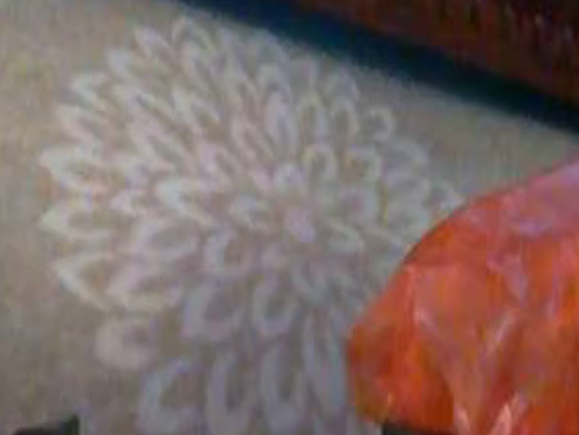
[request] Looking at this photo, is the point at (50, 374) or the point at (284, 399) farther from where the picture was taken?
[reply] That's the point at (284, 399).
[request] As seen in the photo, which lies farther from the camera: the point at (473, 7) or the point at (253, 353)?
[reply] I think the point at (473, 7).
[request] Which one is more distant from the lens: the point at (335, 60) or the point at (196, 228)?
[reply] That's the point at (335, 60).
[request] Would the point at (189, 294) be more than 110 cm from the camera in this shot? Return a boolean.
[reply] False
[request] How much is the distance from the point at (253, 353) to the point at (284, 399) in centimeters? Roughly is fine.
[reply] They're about 3 cm apart.
